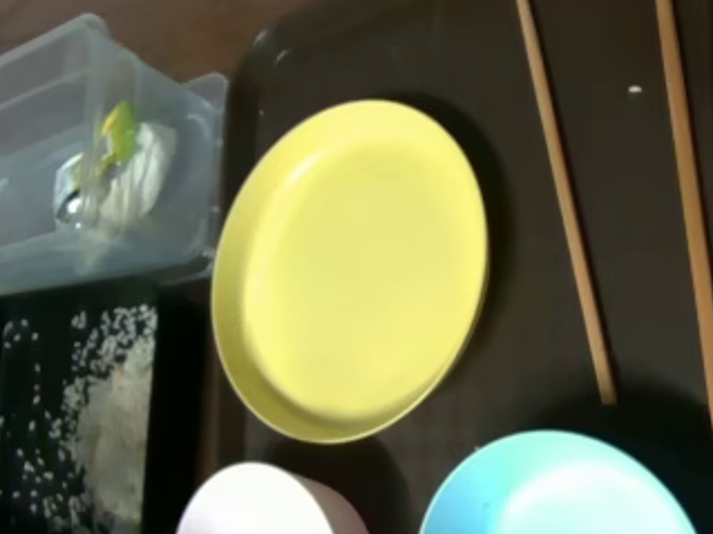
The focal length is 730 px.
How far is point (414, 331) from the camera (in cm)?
37.6
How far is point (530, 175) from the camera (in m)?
0.35
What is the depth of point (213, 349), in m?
0.46
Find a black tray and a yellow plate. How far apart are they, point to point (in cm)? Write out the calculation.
Black tray: pixel (410, 41), depth ≈ 39.8 cm
Yellow plate: pixel (349, 269), depth ≈ 40.4 cm
Difference across the image ≈ 12.9 cm
Depth difference = 40.4 - 39.8 = 0.6 cm
Total distance = √(difference across the image² + depth difference²) = √(12.9² + 0.6²) = 12.9 cm
